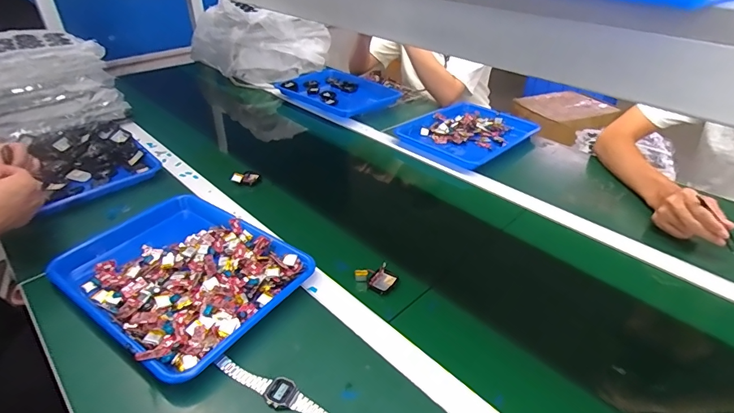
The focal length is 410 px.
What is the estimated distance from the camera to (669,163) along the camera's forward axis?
146.3cm

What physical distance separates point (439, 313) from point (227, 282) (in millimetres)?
305

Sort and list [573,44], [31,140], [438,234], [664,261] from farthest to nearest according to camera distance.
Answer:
[438,234]
[31,140]
[664,261]
[573,44]

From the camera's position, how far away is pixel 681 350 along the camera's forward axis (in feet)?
3.118

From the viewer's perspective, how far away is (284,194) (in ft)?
2.884

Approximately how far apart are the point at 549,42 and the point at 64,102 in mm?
1051

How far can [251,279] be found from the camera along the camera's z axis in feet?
1.902

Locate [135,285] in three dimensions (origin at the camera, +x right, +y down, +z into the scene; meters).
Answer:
(-0.314, 0.108, 0.556)

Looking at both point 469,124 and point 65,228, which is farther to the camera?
point 469,124

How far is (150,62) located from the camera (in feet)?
6.146

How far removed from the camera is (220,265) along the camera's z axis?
60.8cm

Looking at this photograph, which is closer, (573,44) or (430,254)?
(573,44)

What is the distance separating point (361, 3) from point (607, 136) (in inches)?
29.36

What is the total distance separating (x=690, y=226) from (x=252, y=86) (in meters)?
1.144

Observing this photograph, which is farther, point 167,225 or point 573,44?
point 167,225

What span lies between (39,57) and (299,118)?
647mm

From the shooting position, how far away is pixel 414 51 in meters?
1.147

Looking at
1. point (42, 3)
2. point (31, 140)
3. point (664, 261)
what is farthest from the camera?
point (42, 3)

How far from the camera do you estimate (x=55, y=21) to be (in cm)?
119.9

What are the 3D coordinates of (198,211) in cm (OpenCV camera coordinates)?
(-30.7, 0.9, 74.8)

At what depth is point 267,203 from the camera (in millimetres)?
858

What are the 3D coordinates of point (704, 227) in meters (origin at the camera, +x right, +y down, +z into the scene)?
(0.531, 0.032, 0.645)

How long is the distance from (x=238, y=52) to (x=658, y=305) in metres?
1.293
